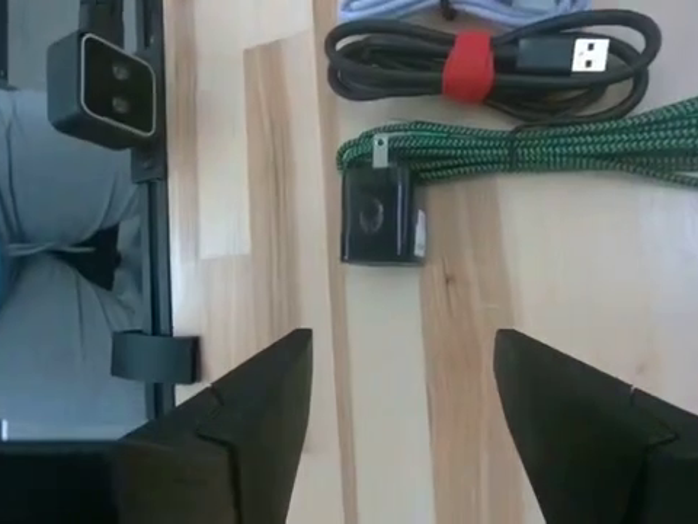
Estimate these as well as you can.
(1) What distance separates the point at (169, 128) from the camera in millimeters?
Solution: Roughly 276 mm.
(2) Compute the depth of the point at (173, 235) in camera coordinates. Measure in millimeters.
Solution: Roughly 268 mm.
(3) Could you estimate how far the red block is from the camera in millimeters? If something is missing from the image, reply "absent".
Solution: absent
